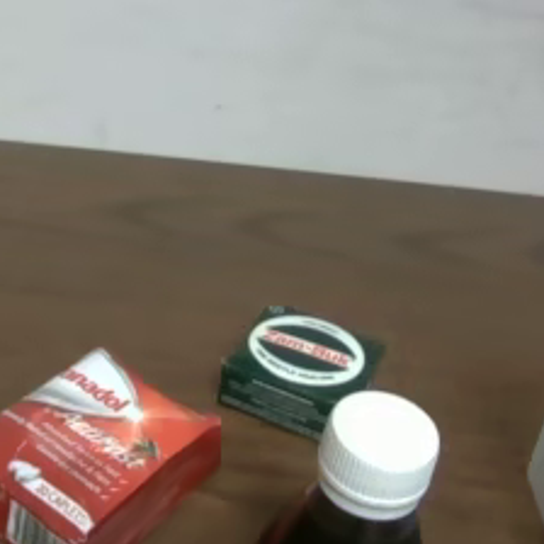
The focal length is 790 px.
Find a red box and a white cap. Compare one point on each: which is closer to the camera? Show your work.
Red box: at (66, 474), depth ≈ 28.1 cm
White cap: at (380, 443), depth ≈ 20.4 cm
Comparison: 20.4 < 28.1
Closer: white cap
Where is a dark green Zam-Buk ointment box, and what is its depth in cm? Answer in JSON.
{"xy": [304, 360], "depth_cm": 37.2}
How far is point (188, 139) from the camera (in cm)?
60.9
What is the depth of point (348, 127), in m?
0.604
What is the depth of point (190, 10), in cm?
55.8
